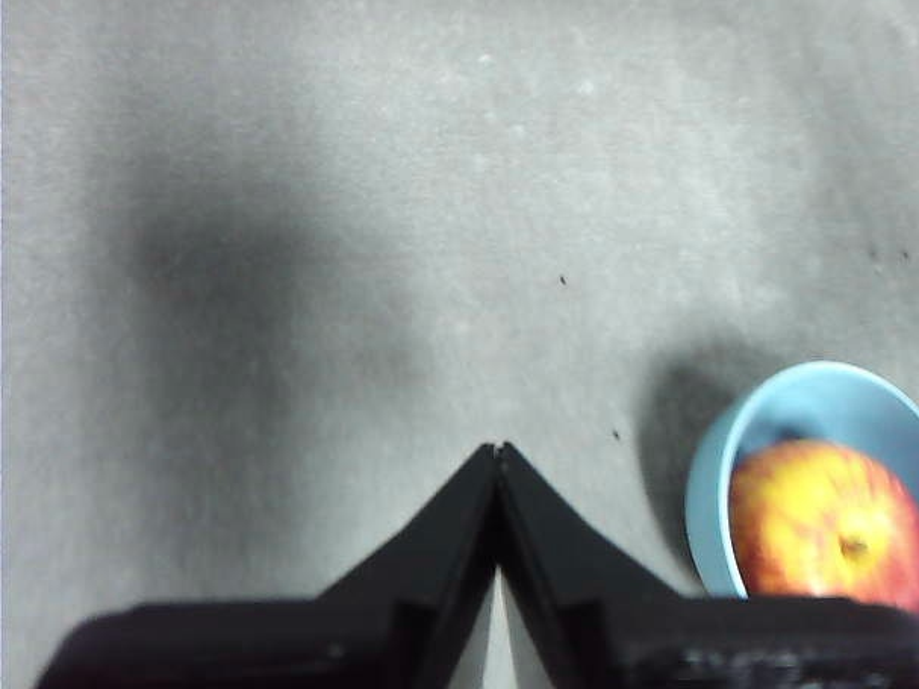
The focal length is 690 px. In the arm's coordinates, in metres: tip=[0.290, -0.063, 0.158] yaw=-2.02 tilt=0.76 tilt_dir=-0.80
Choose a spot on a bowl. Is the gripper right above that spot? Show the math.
Bowl: at (818, 417)
Where the gripper would land: (377, 534)
Gap right in the picture ≈ 0.185 m
Gap up in the picture ≈ 0.050 m
Picture right, in the arm's axes = (cos(yaw), sin(yaw)) = (cos(-2.02), sin(-2.02)) = (-0.434, -0.901)
Picture up, in the arm's axes = (-sin(yaw), cos(yaw)) = (0.901, -0.434)
Move = gap right · picture right + gap up · picture up = 0.185 · (-0.434, -0.901) + 0.050 · (0.901, -0.434) = (-0.035, -0.188) m
Target = tip + move = (0.290, -0.063) + (-0.035, -0.188) = (0.255, -0.251) m
Length of the move = √((-0.035)² + (-0.188)²) = 0.191 m
Lined up (within 0.02 m)? 0.191 ≥ 0.02, so no
